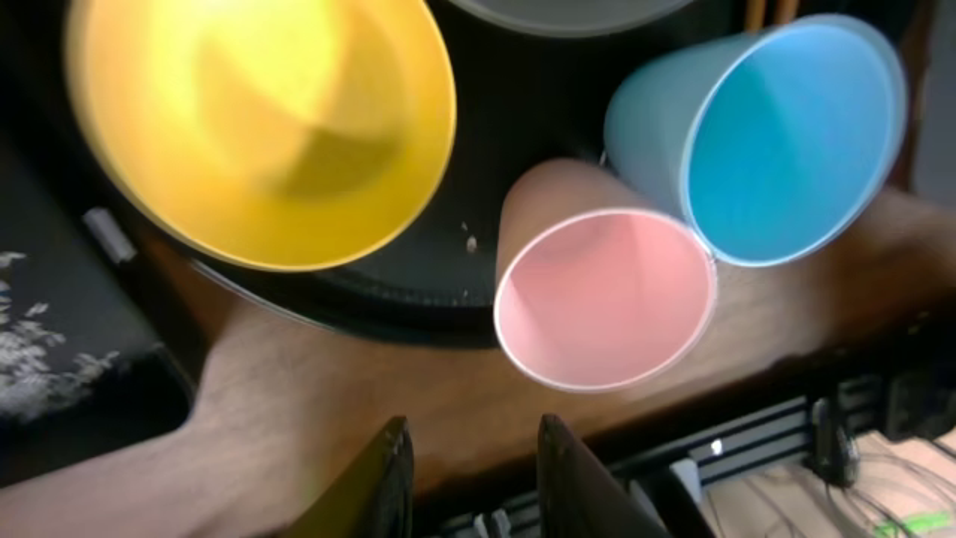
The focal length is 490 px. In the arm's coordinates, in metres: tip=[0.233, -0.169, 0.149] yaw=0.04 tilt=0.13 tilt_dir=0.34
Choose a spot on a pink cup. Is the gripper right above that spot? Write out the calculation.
Pink cup: pixel (605, 298)
Going straight down, the gripper lands at: (437, 211)
Offset right in the picture ≈ 0.069 m
Offset up in the picture ≈ -0.025 m
Picture right, in the arm's axes = (cos(yaw), sin(yaw)) = (cos(0.04), sin(0.04)) = (0.999, 0.040)
Picture up, in the arm's axes = (-sin(yaw), cos(yaw)) = (-0.040, 0.999)
Move = offset right × picture right + offset up × picture up = 0.069 × (0.999, 0.040) + (-0.025) × (-0.040, 0.999) = (0.070, -0.022) m
Target = tip + move = (0.233, -0.169) + (0.070, -0.022) = (0.303, -0.191) m
Length of the move = √(0.070² + (-0.022)²) = 0.073 m
Lined up (within 0.02 m)? 0.073 ≥ 0.02, so no
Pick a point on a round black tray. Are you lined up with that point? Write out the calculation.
Round black tray: pixel (535, 82)
Going straight down, the gripper lands at: (437, 211)
Offset right in the picture ≈ 0.045 m
Offset up in the picture ≈ 0.058 m
Picture right, in the arm's axes = (cos(yaw), sin(yaw)) = (cos(0.04), sin(0.04)) = (0.999, 0.040)
Picture up, in the arm's axes = (-sin(yaw), cos(yaw)) = (-0.040, 0.999)
Move = offset right × picture right + offset up × picture up = 0.045 × (0.999, 0.040) + 0.058 × (-0.040, 0.999) = (0.043, 0.060) m
Target = tip + move = (0.233, -0.169) + (0.043, 0.060) = (0.276, -0.109) m
Length of the move = √(0.043² + 0.060²) = 0.074 m
Lined up (within 0.02 m)? 0.074 ≥ 0.02, so no
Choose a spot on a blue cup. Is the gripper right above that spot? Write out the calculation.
Blue cup: pixel (755, 124)
Going straight down, the gripper lands at: (437, 211)
Offset right in the picture ≈ 0.126 m
Offset up in the picture ≈ 0.046 m
Picture right, in the arm's axes = (cos(yaw), sin(yaw)) = (cos(0.04), sin(0.04)) = (0.999, 0.040)
Picture up, in the arm's axes = (-sin(yaw), cos(yaw)) = (-0.040, 0.999)
Move = offset right × picture right + offset up × picture up = 0.126 × (0.999, 0.040) + 0.046 × (-0.040, 0.999) = (0.124, 0.051) m
Target = tip + move = (0.233, -0.169) + (0.124, 0.051) = (0.357, -0.118) m
Length of the move = √(0.124² + 0.051²) = 0.134 m
Lined up (within 0.02 m)? 0.134 ≥ 0.02, so no
